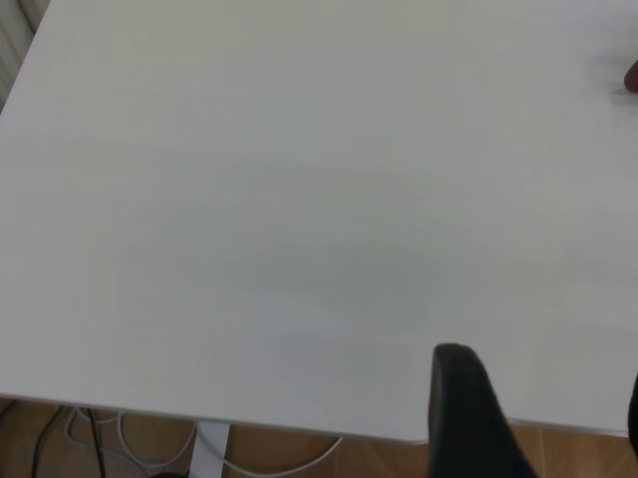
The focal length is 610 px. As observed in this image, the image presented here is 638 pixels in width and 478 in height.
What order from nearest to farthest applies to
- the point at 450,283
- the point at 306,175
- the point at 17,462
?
the point at 450,283, the point at 306,175, the point at 17,462

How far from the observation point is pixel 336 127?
22.57 inches

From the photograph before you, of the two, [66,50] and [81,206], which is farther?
[66,50]

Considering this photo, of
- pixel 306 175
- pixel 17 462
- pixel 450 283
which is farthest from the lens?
pixel 17 462

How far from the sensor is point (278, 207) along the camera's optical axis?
1.754 ft

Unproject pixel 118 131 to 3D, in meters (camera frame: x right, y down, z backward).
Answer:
(-0.190, -0.105, -0.564)

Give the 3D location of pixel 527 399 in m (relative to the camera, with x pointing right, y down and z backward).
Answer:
(0.154, 0.117, -0.469)

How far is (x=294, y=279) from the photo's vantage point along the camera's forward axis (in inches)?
19.93

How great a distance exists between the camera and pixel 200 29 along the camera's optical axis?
62.0 cm

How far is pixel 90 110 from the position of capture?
1.880 feet

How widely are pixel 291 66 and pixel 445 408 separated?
547 mm

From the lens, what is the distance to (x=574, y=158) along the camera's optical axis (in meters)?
0.565

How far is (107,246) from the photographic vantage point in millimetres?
514

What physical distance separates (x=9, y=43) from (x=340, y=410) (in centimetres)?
52.1

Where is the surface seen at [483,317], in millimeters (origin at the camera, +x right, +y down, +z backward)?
(128, 58, -496)

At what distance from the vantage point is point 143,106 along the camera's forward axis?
1.894 ft

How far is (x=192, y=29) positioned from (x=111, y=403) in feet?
1.228

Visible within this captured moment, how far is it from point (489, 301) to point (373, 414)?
0.443 feet

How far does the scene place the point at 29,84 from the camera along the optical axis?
585 millimetres

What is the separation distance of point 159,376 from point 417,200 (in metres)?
0.262

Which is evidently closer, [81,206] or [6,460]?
[81,206]

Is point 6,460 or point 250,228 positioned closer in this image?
point 250,228

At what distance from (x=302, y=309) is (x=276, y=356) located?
0.143 ft
